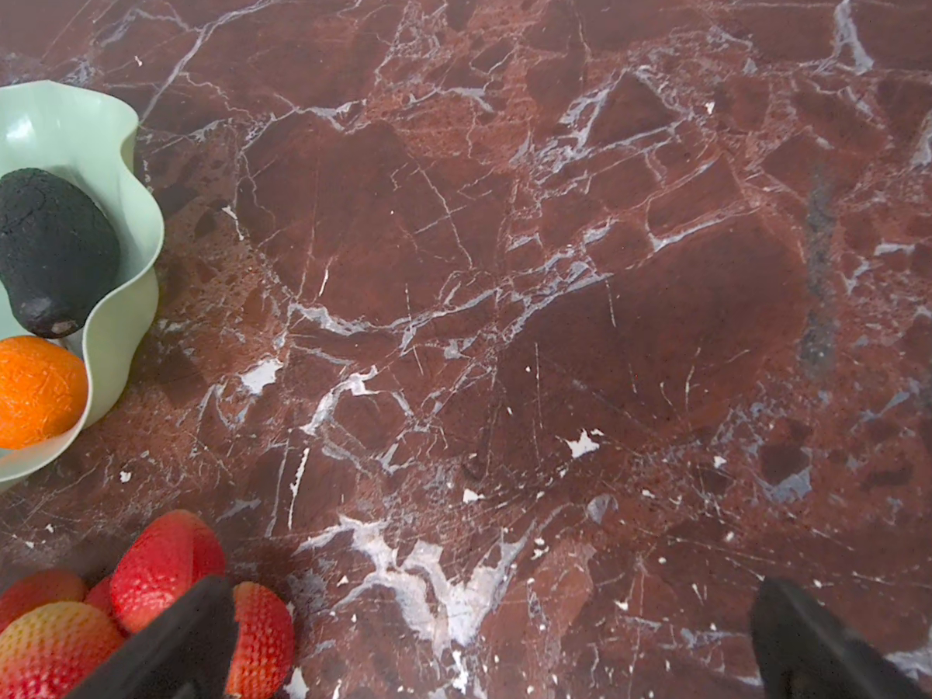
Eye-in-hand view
Q: Swinging the camera to the right, is the avocado lost from view later or earlier than the middle of the current shot? Answer in JSON.
A: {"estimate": "earlier"}
Q: If the photo were rotated 180 degrees, which side would the avocado end up on, left or right? Answer in JSON.
A: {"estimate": "right"}
Q: In an image editor, if I drag the small orange located at 23,383 horizontally until it overlaps the gripper, which direction, right or left, do I drag? Answer in JSON.
A: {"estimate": "right"}
Q: Excluding the object nearer the right edge of the view, which one remains, the red fruit located at 174,554 or the small orange located at 23,383? Answer in JSON.
A: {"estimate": "the small orange"}
Q: When handing tools across in bottom-to-top image order, which of the avocado or the small orange located at 23,383 passes over first? Answer in JSON.
A: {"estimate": "the small orange"}
Q: Suppose the red fruit located at 174,554 is slid to the left in the camera's view while the gripper stays still. Relative to the gripper, is the red fruit located at 174,554 moving away from it or toward it? Answer in JSON.
A: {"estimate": "away from it"}
